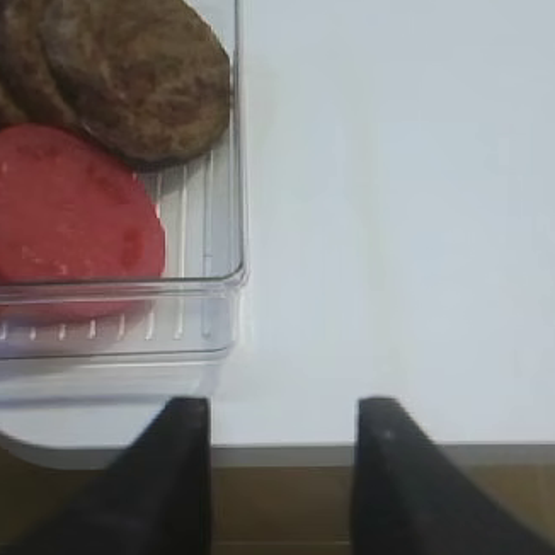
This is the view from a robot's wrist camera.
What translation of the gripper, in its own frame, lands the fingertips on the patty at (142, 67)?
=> left 5.9 centimeters, up 2.5 centimeters, forward 26.1 centimeters
